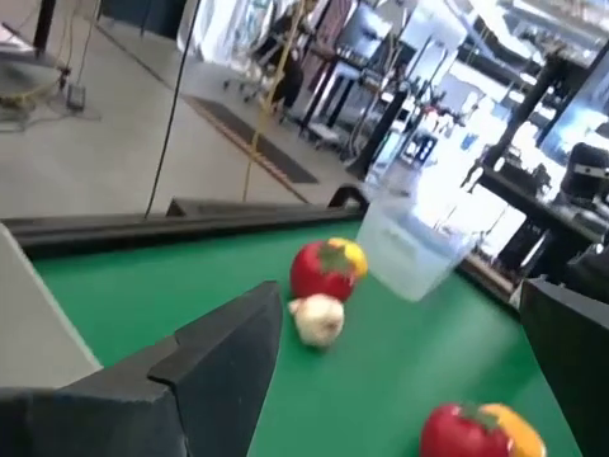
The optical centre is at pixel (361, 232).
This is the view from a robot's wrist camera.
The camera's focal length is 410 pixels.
Q1. Estimate the position of the garlic bulb with respect to the gripper's fingertips: three numbers x, y, z in centimeters, camera axes x forward, y right, z down.
A1. (26.2, -5.0, 5.2)

